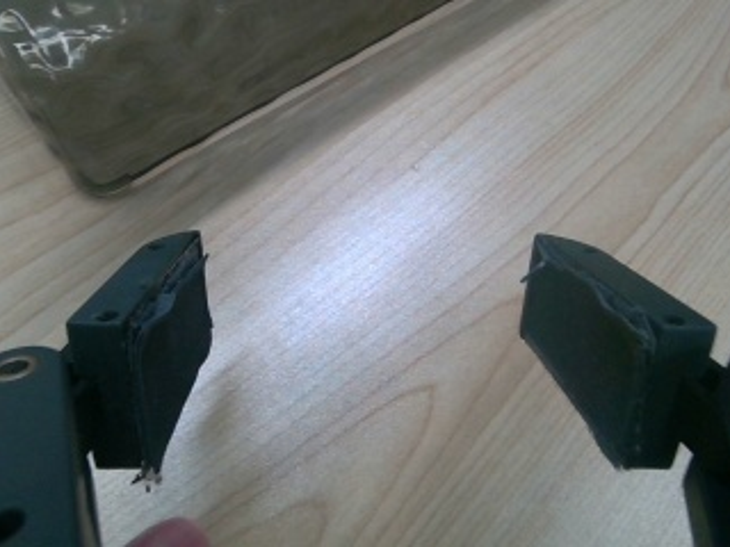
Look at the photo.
Input: For this image, determine the depth of the point at (489, 251). Answer in meters.
Output: 0.152
Input: From this vantage point, how far off is the point at (724, 327), in meters?
Output: 0.151
Input: Calculate the distance from the point at (204, 231) to the point at (49, 83). Answer in meters.
Output: 0.052
Input: How much distance separates the camera from the point at (204, 231), in meters?
Output: 0.142
Input: How far off is the point at (49, 83) from whoever took this picture, in meters?
Output: 0.110
Input: Pick the farther one: the point at (728, 251) or the point at (402, 479).
Output: point at (728, 251)
